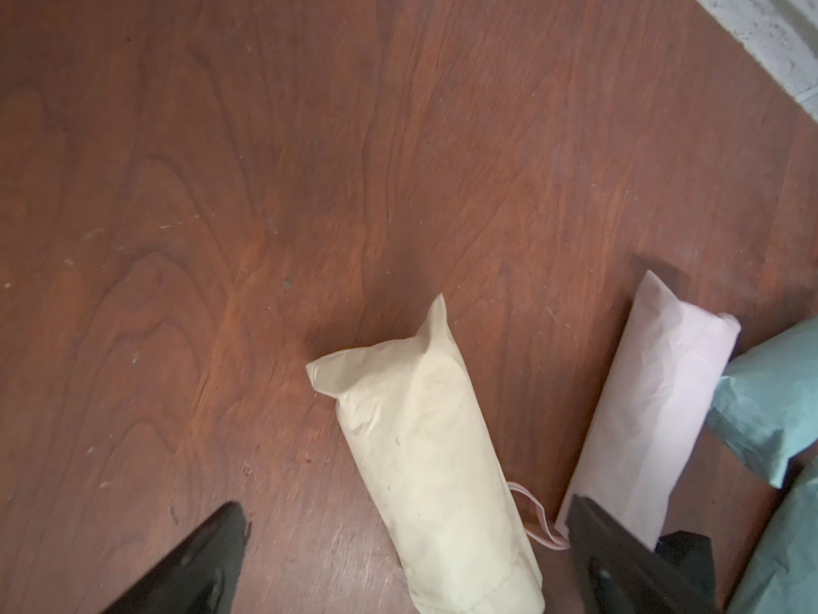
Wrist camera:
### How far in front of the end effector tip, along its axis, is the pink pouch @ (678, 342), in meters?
Still 0.121 meters.

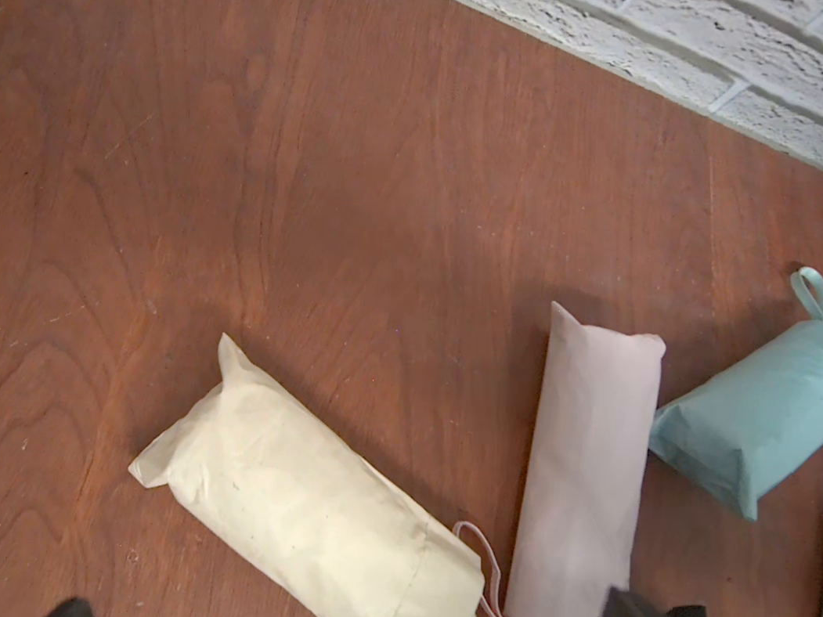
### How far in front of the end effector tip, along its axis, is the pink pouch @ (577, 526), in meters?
Still 0.139 meters.

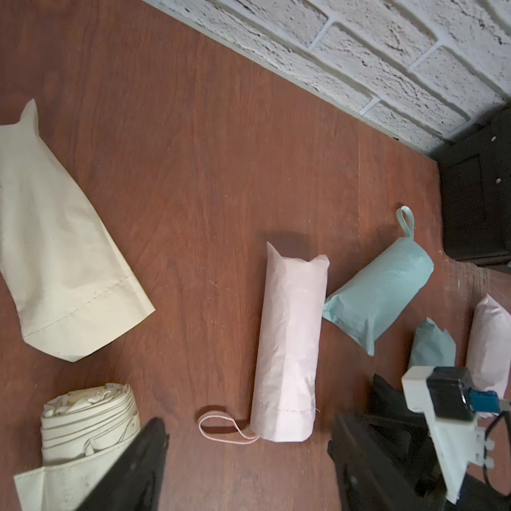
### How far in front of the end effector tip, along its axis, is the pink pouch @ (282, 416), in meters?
Still 0.114 meters.

